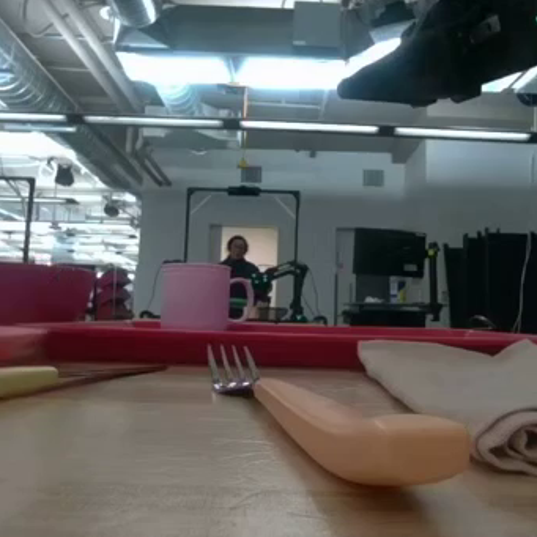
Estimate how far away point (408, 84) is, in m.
0.351
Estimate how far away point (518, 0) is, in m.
0.276
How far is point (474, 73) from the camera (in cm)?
33.6
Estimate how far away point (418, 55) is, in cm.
35.1
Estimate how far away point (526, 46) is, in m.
0.280
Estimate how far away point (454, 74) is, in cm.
33.3
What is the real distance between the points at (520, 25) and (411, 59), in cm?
8.4
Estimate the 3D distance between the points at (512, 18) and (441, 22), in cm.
5.9
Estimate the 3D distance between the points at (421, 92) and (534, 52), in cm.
8.2
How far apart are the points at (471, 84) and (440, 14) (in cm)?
6.7
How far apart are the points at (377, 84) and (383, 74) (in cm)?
0.7
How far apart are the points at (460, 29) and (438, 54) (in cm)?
2.0
